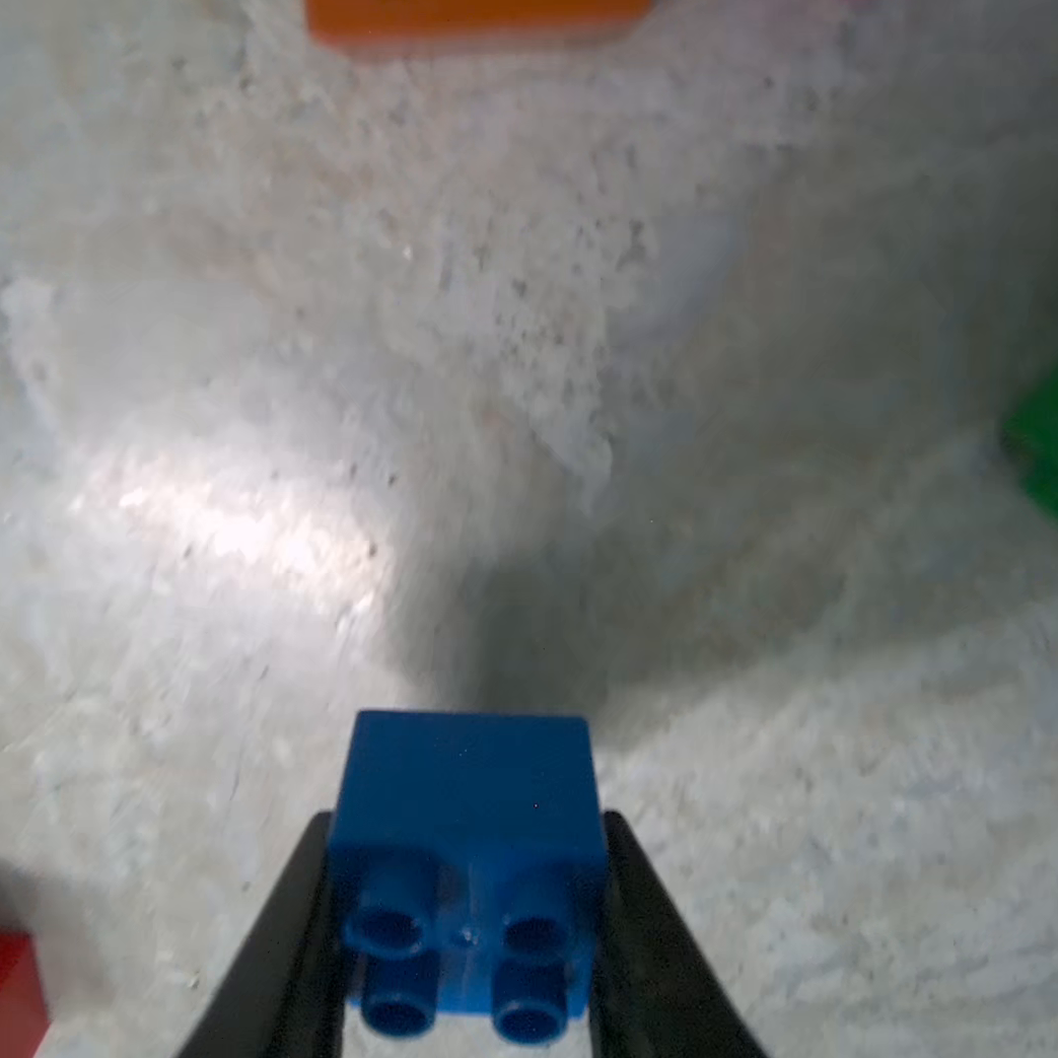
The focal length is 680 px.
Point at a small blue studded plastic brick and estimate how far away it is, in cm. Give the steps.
Pixel: (465, 850)
Edges: (329, 873), (604, 882)
Apparent size = √((604 − 329)² + (882 − 873)²) = 275 px
Physical size ≈ 3.2 cm
Distance from the camera = focal length × physical size ÷ apparent size = 680 × 3.2 ÷ 275 = 7.9 cm
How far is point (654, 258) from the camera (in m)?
0.090
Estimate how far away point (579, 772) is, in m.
0.088
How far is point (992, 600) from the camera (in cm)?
10.5
